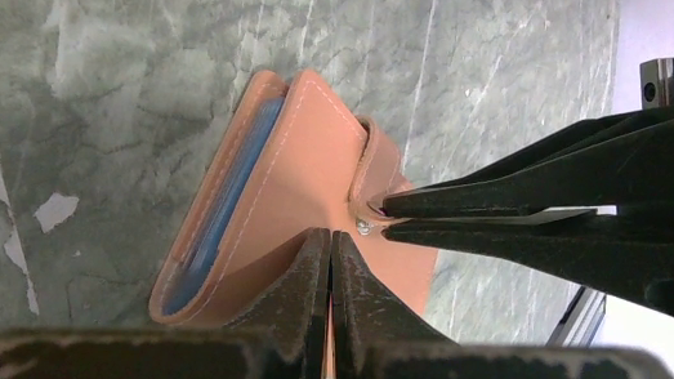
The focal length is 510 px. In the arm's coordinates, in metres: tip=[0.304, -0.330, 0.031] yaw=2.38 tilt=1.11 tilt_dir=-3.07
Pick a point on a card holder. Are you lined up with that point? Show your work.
Card holder: at (299, 165)
Where the gripper would land if lowered vertically: (286, 231)
Offset right in the picture ≈ -0.013 m (measured parallel to the ground, though from here the point appears right of the landing spot)
Offset up in the picture ≈ 0.024 m
Picture right, in the arm's axes = (cos(yaw), sin(yaw)) = (cos(2.38), sin(2.38)) = (-0.724, 0.690)
Picture up, in the arm's axes = (-sin(yaw), cos(yaw)) = (-0.690, -0.724)
Move = offset right × picture right + offset up × picture up = -0.013 × (-0.724, 0.690) + 0.024 × (-0.690, -0.724) = (-0.007, -0.026) m
Goal = tip + move = (0.304, -0.330) + (-0.007, -0.026) = (0.297, -0.356) m
Distance to move = √((-0.007)² + (-0.026)²) = 0.027 m
Lined up (within 0.02 m)? 0.027 ≥ 0.02, so no
